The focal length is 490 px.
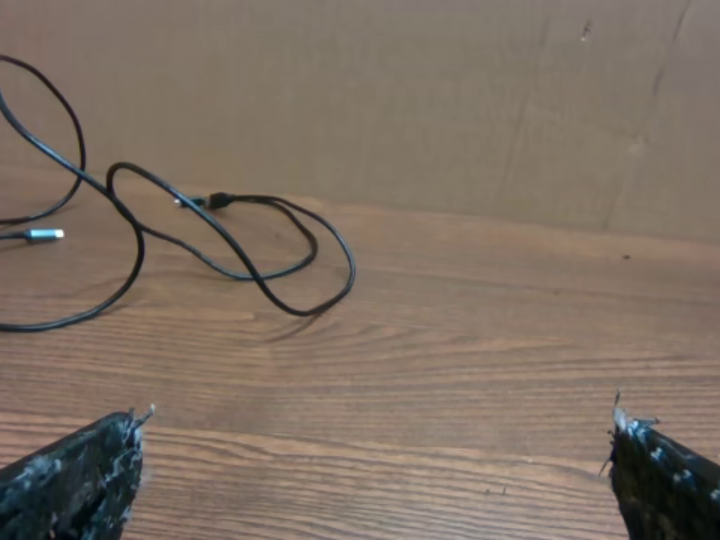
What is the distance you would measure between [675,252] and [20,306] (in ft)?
2.236

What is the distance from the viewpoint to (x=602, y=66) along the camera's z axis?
1.745 feet

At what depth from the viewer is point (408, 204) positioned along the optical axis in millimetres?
619

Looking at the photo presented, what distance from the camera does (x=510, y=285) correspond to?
47.7 centimetres

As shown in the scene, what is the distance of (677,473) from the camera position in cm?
7.3

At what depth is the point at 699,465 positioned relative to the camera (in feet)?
0.233

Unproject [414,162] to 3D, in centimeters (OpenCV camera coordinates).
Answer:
(6.8, -13.1, 59.4)

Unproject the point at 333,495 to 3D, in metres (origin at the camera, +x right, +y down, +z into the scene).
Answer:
(-0.014, 0.124, 0.267)

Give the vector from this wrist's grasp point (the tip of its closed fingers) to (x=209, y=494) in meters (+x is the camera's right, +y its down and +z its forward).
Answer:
(-0.084, 0.086, 0.167)

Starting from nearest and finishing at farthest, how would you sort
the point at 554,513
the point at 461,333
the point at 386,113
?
the point at 554,513 < the point at 461,333 < the point at 386,113

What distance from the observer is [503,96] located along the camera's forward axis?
1.814 ft

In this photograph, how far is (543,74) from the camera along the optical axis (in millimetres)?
539

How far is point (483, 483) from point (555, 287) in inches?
10.26

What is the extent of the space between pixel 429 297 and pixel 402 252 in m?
0.085

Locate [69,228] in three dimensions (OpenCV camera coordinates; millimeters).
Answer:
(-286, -41, 494)

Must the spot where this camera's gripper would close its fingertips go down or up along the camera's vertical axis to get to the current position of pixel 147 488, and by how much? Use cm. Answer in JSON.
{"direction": "down", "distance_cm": 8.2}

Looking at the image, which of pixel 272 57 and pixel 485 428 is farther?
pixel 272 57

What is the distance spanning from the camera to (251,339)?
37.4 cm

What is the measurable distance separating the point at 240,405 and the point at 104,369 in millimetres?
98

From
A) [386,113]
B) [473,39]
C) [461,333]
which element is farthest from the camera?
[386,113]

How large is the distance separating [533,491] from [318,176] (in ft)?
1.437

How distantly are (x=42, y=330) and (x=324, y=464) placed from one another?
9.22 inches

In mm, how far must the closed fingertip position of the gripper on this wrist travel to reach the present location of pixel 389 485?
201

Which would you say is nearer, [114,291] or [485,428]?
[485,428]

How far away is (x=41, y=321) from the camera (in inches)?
14.60

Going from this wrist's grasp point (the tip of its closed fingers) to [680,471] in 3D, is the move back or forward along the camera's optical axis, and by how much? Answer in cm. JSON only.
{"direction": "back", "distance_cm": 2.2}
